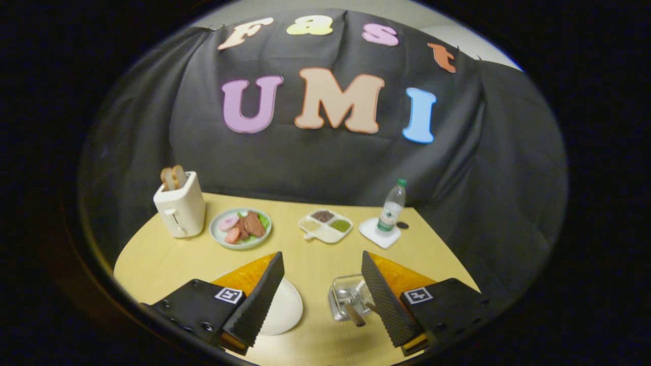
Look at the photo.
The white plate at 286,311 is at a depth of twenty-four centimetres.
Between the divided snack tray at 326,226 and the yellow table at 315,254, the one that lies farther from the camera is the divided snack tray.
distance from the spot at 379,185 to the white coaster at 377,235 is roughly thirty-two centimetres
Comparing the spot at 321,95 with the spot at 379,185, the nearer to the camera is the spot at 321,95.
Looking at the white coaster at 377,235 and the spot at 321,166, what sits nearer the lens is the white coaster at 377,235.
